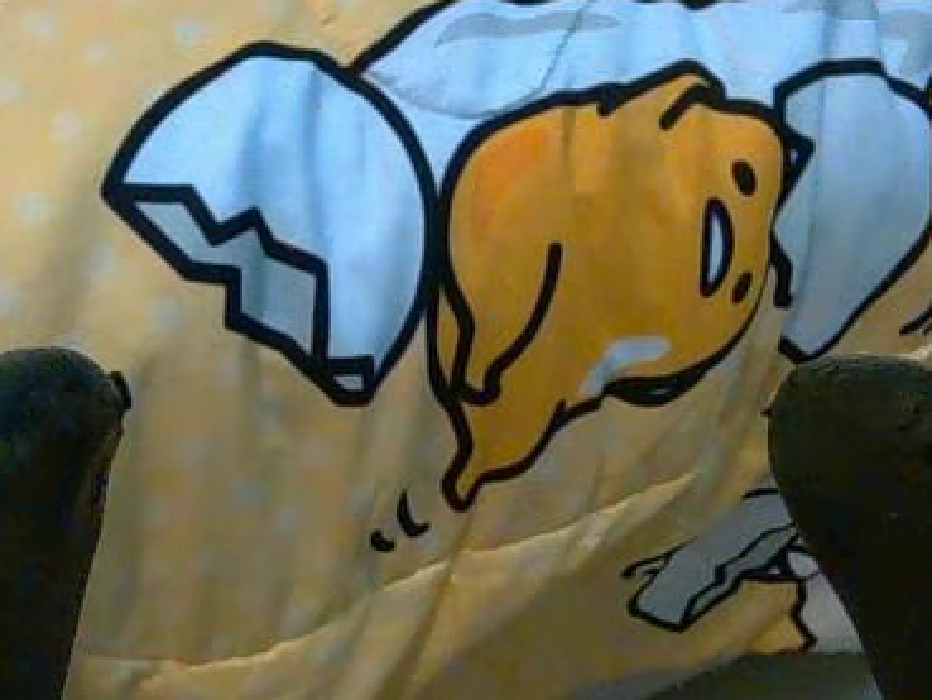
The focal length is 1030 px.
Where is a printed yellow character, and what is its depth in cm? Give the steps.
Position in the image: (607, 216)
Endpoints: (514, 122), (659, 403)
Size in the image = sqrt((659 - 514)^2 + (403 - 122)^2) = 316 px
Actual size ≈ 11.4 cm
Depth = focal length * actual size / size in the image = 1030 * 11.4 / 316 = 37.2 cm
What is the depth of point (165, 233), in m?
0.30
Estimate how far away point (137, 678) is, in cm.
34.9
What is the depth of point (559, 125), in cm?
34.5
